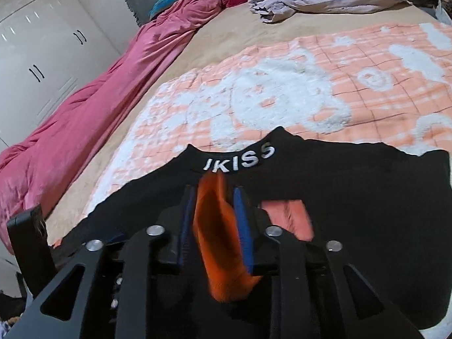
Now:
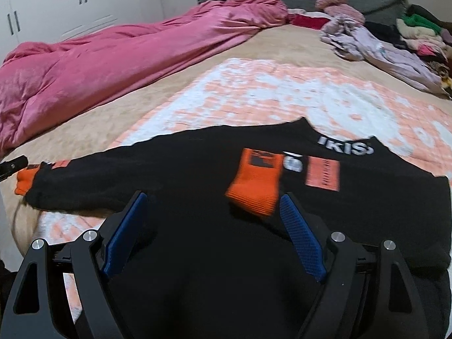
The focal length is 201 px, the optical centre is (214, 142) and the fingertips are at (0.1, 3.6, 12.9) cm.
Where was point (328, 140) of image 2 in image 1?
[215, 161]
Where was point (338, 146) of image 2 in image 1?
[224, 165]
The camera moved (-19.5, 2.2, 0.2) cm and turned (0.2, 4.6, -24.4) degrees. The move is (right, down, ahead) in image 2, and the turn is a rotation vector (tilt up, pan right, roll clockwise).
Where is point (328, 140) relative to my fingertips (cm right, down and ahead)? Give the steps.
Match in image 1: (215, 161)
Lens distortion: too large to triangulate
Depth by eye ≈ 25.7 cm
Right of the camera ≈ 16.5 cm
Down from the camera ≈ -0.3 cm
Offset = (right, down, depth) − fingertips = (16.5, -0.3, 25.7) − (0.1, 3.6, 12.9) = (16.4, -3.9, 12.8) cm
If I closed now, would that point be between the fingertips? no
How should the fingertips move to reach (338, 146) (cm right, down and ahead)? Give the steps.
Match in image 1: (224, 165)
Lens distortion: too large to triangulate
Depth by eye ≈ 24.5 cm
Right of the camera ≈ 17.4 cm
Down from the camera ≈ 0.6 cm
Offset = (right, down, depth) − fingertips = (17.4, 0.6, 24.5) − (0.1, 3.6, 12.9) = (17.3, -3.0, 11.6) cm
If I closed now, would that point be between the fingertips? no
